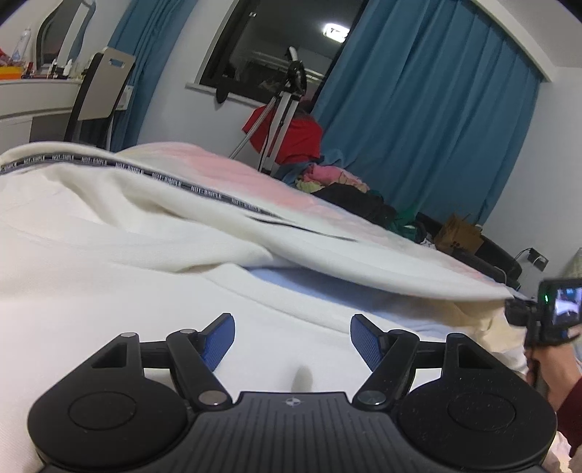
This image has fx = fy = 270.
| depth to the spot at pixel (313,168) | 1.51 meters |
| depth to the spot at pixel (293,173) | 1.58 meters |
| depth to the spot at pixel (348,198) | 1.30 meters |
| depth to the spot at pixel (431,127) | 1.62 meters |
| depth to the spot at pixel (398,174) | 1.80 meters |
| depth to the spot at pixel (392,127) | 1.66 meters |
